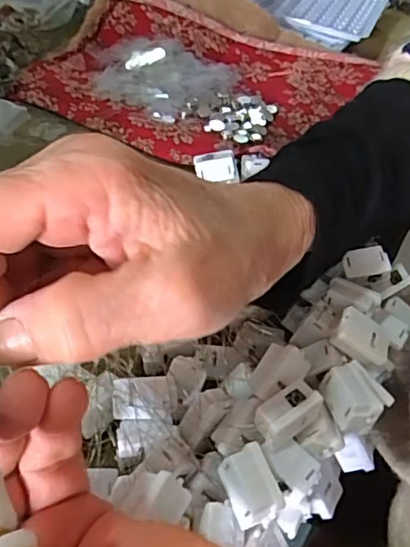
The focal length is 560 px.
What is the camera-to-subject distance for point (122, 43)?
0.491 m

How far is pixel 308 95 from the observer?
1.498ft

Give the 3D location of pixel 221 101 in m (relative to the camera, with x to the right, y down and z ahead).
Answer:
(0.014, -0.142, 0.446)

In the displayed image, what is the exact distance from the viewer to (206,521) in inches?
8.76

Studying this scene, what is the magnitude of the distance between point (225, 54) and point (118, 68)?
0.324 ft

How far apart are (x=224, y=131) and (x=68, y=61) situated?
0.159m

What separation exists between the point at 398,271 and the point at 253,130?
0.180m

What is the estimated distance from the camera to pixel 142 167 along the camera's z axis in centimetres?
16.8

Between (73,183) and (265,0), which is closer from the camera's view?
(73,183)

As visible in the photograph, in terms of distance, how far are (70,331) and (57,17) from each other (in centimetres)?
45.7

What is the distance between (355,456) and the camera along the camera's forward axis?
9.96 inches

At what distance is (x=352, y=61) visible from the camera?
0.493 meters

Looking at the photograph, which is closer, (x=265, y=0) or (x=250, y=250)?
(x=250, y=250)

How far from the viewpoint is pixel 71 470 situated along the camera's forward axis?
0.625ft

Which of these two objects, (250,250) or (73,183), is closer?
(73,183)

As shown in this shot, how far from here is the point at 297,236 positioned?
21.0 cm

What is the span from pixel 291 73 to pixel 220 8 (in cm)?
9.7

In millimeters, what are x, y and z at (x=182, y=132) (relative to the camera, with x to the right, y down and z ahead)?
(-16, -107, 415)

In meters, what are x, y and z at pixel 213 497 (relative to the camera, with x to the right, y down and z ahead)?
(0.005, 0.087, 0.237)

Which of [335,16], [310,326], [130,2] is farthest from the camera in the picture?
[335,16]

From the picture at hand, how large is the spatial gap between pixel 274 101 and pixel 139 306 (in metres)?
0.340

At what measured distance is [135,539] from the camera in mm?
168

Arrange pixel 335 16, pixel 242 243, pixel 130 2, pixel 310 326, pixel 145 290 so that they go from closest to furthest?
pixel 145 290 < pixel 242 243 < pixel 310 326 < pixel 130 2 < pixel 335 16
